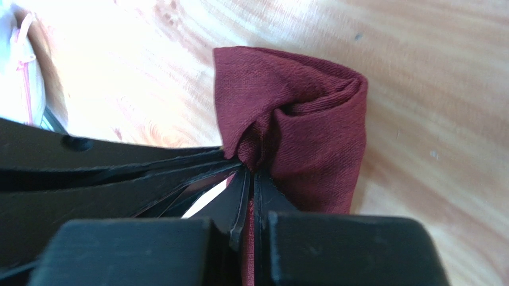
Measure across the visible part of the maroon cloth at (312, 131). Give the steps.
Real span ≈ 6.8 cm
Edges: (218, 125), (365, 135)
Apparent span = sqrt((365 - 218)^2 + (135 - 125)^2) = 147 px
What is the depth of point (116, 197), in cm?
9.1
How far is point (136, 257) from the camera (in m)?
0.03
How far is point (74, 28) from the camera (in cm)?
27.4
